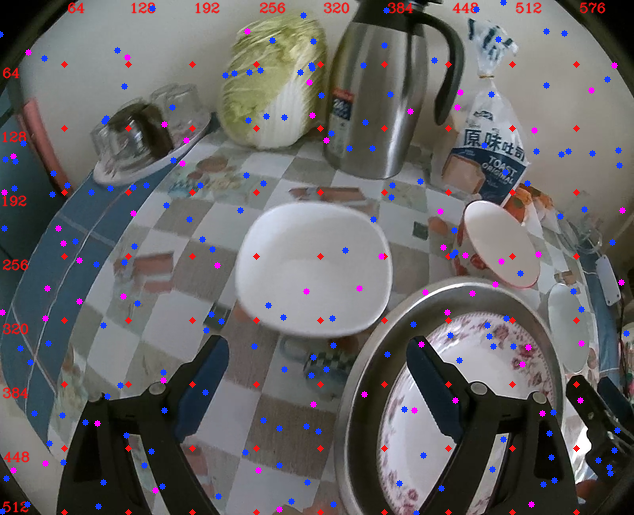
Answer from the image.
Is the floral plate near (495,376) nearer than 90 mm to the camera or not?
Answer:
Nope
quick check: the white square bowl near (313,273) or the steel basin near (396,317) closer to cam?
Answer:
The steel basin
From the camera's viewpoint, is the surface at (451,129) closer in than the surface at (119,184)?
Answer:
Yep
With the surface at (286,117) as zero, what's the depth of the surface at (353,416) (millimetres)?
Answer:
About -150 mm
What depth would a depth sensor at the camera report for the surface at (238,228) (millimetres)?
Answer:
About 260 mm
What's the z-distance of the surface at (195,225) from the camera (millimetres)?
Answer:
About 259 mm
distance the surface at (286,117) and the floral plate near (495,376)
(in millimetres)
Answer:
About 375 mm
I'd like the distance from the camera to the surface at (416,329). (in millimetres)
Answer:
About 154 mm
